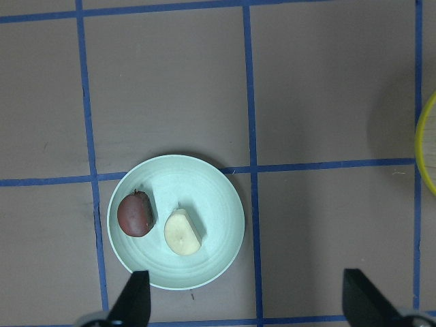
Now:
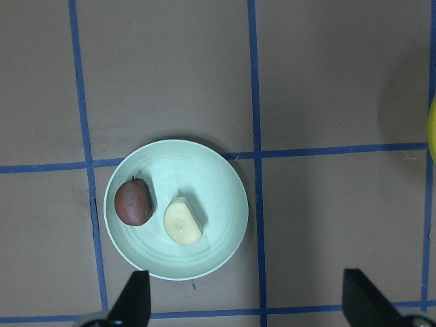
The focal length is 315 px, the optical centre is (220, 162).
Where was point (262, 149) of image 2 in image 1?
[258, 164]
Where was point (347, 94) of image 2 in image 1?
[338, 112]
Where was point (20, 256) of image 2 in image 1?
[26, 266]
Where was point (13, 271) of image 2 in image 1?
[19, 281]
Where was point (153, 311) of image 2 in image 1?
[153, 321]
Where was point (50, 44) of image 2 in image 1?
[59, 65]
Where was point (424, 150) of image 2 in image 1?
[412, 165]
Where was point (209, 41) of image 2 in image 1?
[208, 63]
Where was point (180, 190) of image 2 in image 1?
[180, 203]
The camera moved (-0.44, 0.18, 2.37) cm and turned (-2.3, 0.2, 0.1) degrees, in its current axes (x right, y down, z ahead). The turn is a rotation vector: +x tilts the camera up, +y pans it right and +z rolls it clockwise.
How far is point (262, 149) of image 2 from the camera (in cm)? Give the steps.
Same point in image 1: (258, 164)
Lens distortion: small
With the camera's turn undone = (258, 164) rotated by (2.3, -0.2, -0.1) degrees = (257, 151)
Parallax in x = 257 - 262 = -5 px, too small to triangulate
Depth by eye ≈ 44.9 cm
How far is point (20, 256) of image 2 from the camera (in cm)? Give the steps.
Same point in image 1: (26, 266)
Lens distortion: small
With the camera's turn undone = (26, 266) rotated by (2.3, -0.2, -0.1) degrees = (27, 253)
Parallax in x = 27 - 20 = 7 px, too small to triangulate
Depth by eye ≈ 47.8 cm
